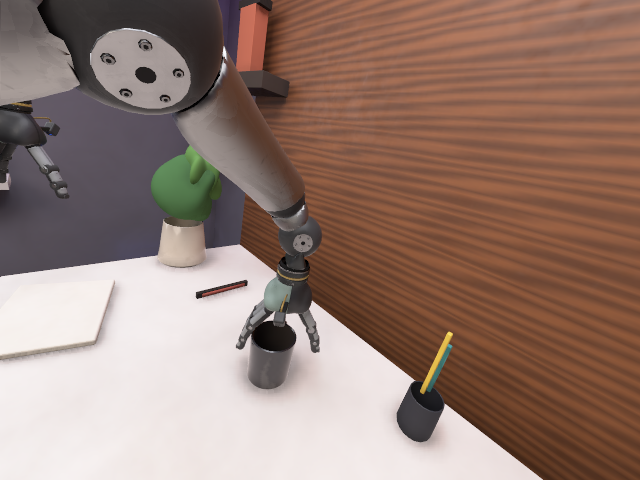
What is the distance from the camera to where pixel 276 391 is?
1.647 ft

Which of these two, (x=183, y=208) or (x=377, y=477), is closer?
(x=377, y=477)

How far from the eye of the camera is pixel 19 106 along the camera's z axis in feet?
1.577

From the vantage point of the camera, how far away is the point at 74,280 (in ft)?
2.227

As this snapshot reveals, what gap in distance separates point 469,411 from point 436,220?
537 mm

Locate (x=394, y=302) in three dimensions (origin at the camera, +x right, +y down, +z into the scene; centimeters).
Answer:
(24.3, 20.4, 81.9)

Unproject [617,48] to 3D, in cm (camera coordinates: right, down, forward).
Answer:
(53.6, -34.5, 45.4)

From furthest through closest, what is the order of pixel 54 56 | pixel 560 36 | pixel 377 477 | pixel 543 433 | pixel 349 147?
pixel 349 147 > pixel 543 433 > pixel 560 36 > pixel 377 477 > pixel 54 56

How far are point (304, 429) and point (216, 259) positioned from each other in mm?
669

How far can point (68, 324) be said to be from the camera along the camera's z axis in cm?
52.9

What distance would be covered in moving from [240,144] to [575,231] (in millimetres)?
667

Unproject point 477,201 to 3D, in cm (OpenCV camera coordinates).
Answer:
(39.4, -9.6, 62.9)

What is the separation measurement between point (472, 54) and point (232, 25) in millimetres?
1724

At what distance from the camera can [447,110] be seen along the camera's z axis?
0.652 m

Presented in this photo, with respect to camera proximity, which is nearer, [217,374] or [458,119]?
[217,374]

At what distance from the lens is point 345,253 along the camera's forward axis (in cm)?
93.7

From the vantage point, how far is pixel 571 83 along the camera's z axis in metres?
0.497

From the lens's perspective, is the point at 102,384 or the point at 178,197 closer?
the point at 102,384

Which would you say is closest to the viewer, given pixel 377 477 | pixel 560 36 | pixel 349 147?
pixel 377 477

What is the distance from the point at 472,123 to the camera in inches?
24.33

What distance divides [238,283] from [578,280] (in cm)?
84.1

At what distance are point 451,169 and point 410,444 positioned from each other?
0.621m

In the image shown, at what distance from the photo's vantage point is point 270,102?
1.140m
